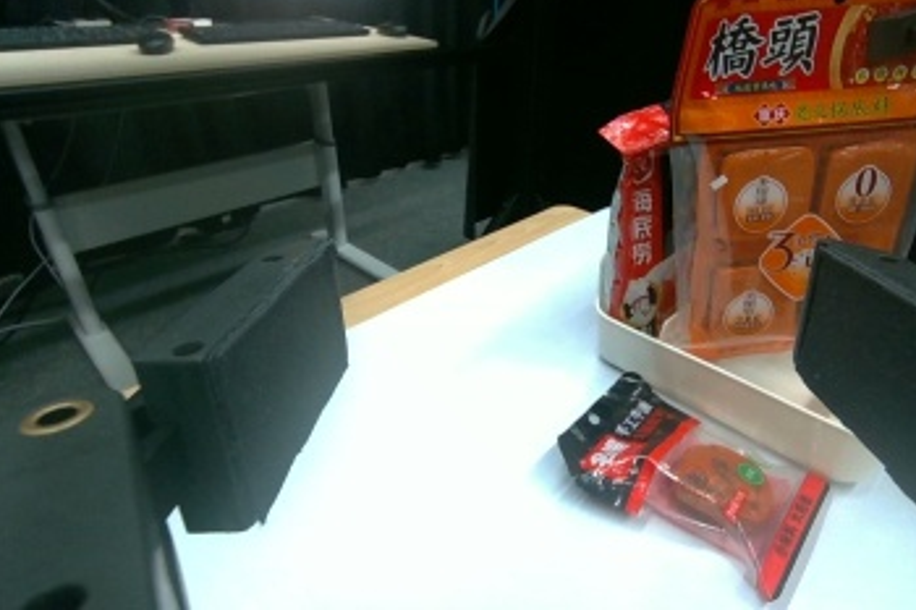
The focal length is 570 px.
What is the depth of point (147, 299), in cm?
170.5
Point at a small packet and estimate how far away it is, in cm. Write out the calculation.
Location: (650, 462)
Endpoints: (584, 415), (810, 548)
Size in the image = sqrt((810 - 584)^2 + (548 - 415)^2) = 262 px
Physical size: about 15.7 cm
Distance from the camera = focal length * physical size / size in the image = 570 * 15.7 / 262 = 34.2 cm
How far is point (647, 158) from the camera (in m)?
0.396
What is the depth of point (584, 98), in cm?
155.3
